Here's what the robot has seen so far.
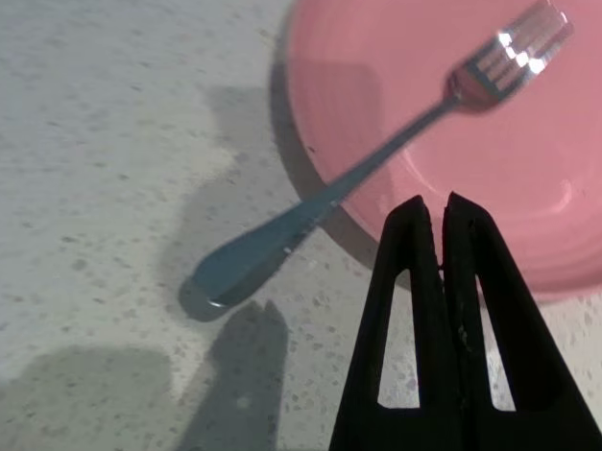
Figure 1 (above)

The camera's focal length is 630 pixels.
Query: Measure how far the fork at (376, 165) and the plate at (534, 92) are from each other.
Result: ~8.3 cm
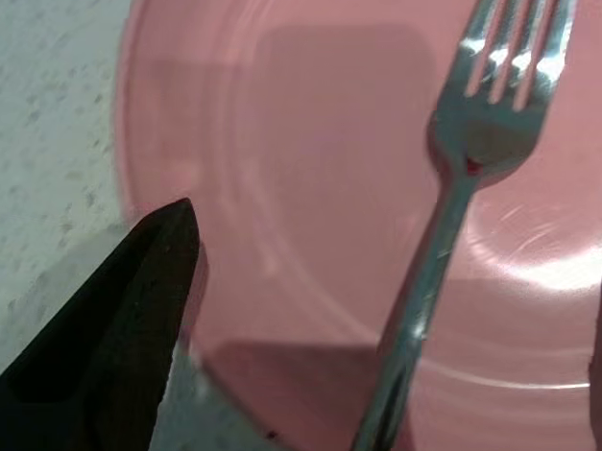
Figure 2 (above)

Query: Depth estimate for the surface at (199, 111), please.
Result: Looks like 15.2 cm.
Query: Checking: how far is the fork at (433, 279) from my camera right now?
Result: 13.7 cm, roughly.
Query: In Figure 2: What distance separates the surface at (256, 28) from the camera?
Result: The surface at (256, 28) sits about 15.7 cm away.
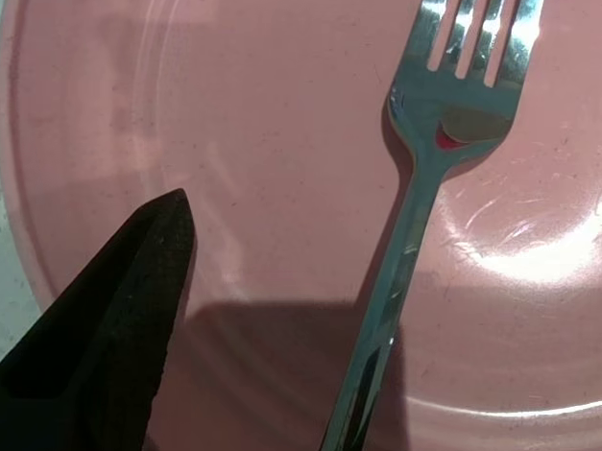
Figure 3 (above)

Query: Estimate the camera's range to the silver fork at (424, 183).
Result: It's roughly 11.8 cm from the lens.
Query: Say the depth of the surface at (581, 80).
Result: The surface at (581, 80) sits about 12.4 cm away.
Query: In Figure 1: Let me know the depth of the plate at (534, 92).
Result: Approximately 26.8 cm.
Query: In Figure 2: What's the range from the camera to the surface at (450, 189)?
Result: About 14.1 cm from the camera.
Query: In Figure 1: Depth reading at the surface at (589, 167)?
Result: Estimated at 26.0 cm.
